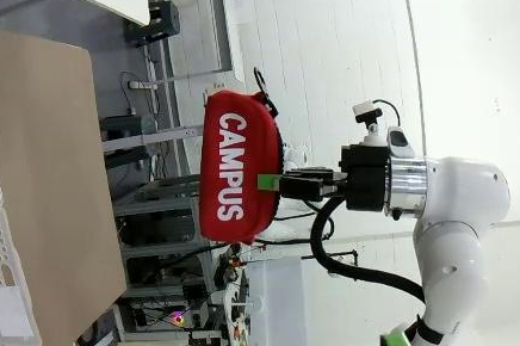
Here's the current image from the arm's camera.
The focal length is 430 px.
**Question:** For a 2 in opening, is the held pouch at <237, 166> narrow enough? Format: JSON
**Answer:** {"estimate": false}

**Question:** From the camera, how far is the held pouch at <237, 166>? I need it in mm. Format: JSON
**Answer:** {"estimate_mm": 579}

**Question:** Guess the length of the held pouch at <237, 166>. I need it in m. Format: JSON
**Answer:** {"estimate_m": 0.207}

